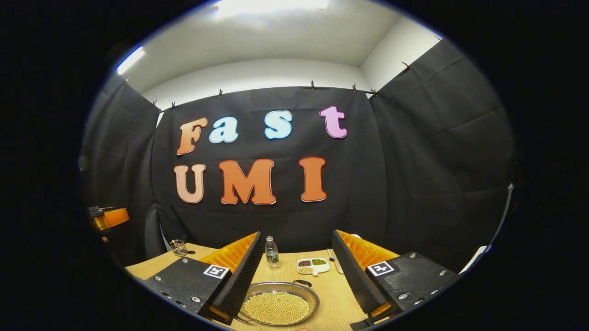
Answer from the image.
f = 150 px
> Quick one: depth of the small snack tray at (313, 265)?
546 millimetres
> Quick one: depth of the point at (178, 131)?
790 millimetres
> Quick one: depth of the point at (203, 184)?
823 millimetres
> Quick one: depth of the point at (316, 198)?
861 millimetres
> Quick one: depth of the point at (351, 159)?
913 millimetres
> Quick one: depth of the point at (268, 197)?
842 millimetres
